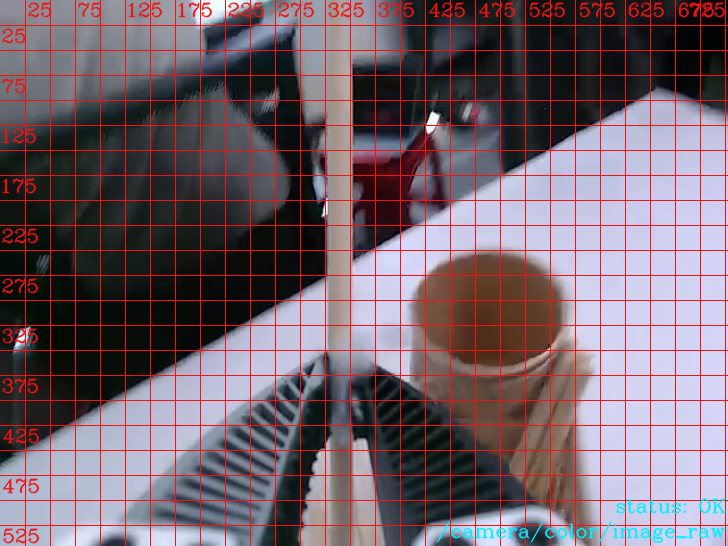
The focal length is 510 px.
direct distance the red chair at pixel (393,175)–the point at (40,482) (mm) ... 954
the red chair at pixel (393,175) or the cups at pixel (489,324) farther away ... red chair
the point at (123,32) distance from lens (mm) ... 562
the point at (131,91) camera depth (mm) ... 569
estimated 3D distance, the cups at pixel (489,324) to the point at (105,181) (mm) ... 528
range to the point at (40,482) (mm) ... 442
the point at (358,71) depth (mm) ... 1297
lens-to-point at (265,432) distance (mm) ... 101
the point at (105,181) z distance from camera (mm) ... 625
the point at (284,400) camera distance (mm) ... 111
